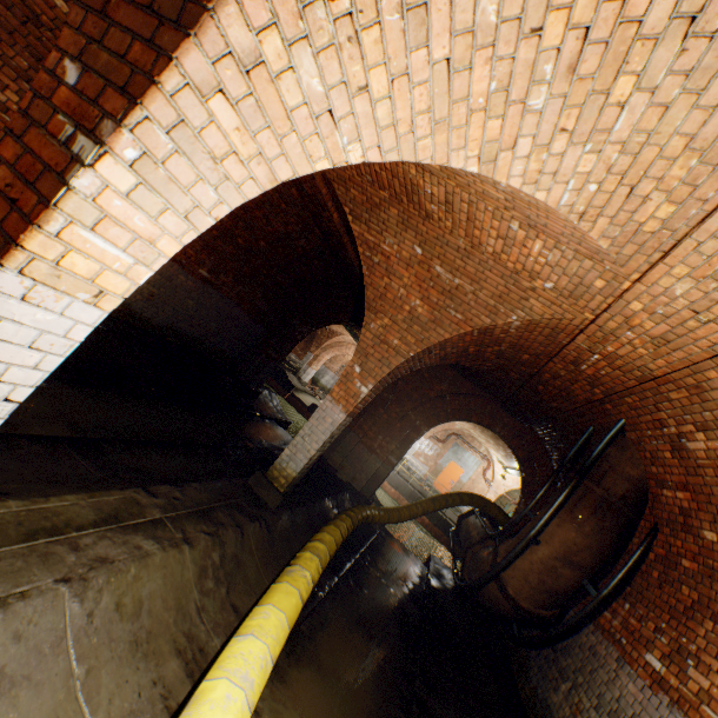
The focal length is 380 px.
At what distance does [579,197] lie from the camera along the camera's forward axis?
7.98 ft

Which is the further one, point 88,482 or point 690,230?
point 88,482

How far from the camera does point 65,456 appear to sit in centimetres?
416

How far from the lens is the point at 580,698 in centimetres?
466

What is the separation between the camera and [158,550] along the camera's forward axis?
344 centimetres

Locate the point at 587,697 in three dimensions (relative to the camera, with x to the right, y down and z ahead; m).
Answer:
(2.78, 4.10, 4.58)

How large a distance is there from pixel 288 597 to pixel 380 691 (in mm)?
2319

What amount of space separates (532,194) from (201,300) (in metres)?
8.30

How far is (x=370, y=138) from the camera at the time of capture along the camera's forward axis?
189 centimetres

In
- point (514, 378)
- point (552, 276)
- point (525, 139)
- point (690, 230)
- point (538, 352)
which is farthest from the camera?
point (514, 378)

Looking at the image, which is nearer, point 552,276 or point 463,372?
point 552,276

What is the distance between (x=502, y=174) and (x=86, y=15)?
6.96ft

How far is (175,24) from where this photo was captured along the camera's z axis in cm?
126

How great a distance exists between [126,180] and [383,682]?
617 centimetres

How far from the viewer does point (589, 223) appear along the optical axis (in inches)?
104

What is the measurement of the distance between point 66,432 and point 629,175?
20.2ft

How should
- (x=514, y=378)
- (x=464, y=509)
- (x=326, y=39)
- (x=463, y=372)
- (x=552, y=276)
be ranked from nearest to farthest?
(x=326, y=39), (x=552, y=276), (x=514, y=378), (x=463, y=372), (x=464, y=509)

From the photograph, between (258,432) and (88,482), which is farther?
(258,432)

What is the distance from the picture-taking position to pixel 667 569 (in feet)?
14.9

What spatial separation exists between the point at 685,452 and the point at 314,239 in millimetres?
7496

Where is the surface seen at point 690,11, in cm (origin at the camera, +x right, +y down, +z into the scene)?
(126, -132, 139)

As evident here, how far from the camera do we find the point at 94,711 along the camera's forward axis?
7.79ft

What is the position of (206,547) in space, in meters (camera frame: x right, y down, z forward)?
(-1.60, 1.99, 4.01)
